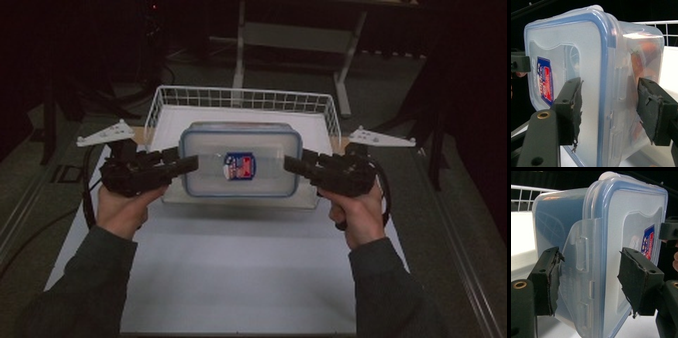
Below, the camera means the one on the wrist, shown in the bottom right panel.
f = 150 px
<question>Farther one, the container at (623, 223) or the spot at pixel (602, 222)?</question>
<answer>the container at (623, 223)</answer>
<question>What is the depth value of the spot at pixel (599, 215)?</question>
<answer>9.0 cm</answer>
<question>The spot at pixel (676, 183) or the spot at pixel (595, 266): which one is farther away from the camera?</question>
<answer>the spot at pixel (676, 183)</answer>
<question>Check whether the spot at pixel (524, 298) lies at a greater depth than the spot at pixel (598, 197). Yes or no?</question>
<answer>no</answer>
